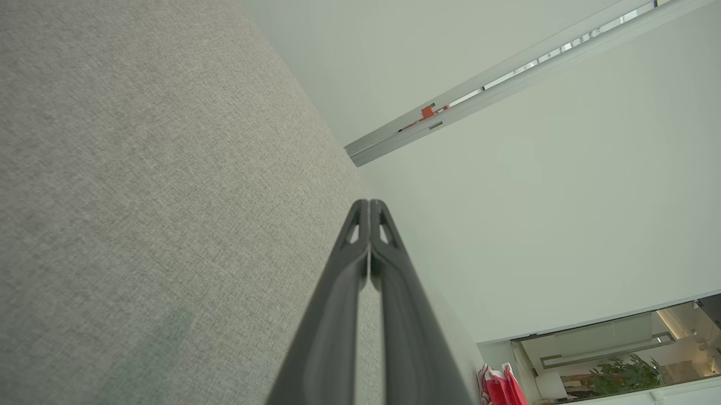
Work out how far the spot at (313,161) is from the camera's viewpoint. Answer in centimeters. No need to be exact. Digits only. 32
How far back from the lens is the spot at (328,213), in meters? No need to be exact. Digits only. 0.30
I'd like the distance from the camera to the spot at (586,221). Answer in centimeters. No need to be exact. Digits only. 77
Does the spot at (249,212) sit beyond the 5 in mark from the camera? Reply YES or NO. YES.
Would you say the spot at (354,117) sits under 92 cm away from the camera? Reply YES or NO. YES.
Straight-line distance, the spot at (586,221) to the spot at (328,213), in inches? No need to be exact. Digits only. 33
